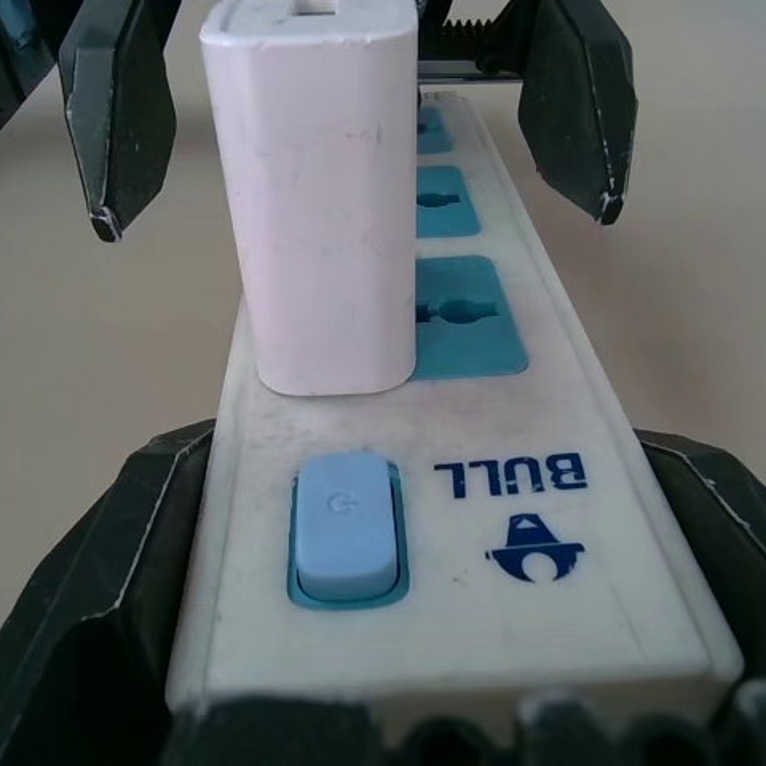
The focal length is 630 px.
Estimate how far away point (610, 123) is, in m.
0.103
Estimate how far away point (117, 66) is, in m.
0.095
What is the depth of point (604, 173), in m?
0.104
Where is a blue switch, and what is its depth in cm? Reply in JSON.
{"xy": [343, 524], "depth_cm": 6.9}
